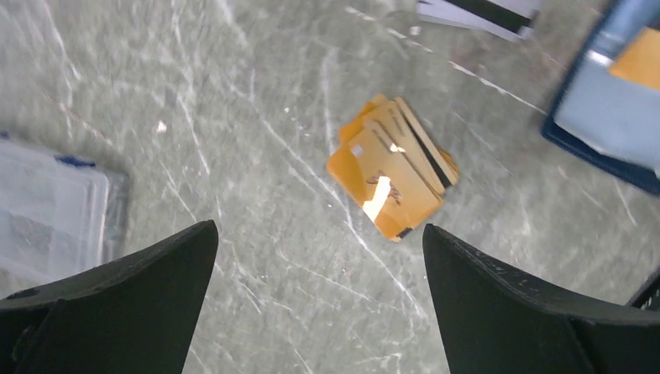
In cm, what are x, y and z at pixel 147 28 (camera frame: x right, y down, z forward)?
(-18.0, -15.5, 35.7)

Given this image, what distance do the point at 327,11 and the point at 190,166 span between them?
0.647ft

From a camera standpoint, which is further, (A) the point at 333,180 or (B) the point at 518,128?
(A) the point at 333,180

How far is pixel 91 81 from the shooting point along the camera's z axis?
1.252ft

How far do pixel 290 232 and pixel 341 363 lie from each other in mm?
138

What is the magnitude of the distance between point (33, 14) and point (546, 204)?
0.539 metres

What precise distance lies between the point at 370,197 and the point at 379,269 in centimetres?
7.0

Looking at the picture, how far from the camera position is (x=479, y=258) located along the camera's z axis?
0.105 m

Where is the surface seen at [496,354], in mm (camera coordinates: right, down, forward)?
(38, 38, 81)

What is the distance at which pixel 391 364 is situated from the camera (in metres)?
0.337

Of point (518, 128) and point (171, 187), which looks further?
point (171, 187)

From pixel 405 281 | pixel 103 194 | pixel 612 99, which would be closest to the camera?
pixel 612 99

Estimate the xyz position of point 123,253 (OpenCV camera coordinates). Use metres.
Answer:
(-0.230, 0.074, 0.401)

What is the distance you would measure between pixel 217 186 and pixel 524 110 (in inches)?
11.10

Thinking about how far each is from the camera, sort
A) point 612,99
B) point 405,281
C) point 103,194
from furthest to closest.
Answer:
point 103,194 → point 405,281 → point 612,99

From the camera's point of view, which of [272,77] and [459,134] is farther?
[272,77]

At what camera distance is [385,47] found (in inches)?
11.91

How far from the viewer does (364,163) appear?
0.305 m

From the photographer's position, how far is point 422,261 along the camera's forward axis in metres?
0.317

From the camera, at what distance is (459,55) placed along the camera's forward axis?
0.289 meters

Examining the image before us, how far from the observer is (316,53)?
0.318m

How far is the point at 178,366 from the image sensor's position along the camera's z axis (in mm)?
115

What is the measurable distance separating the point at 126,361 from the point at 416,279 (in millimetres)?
270
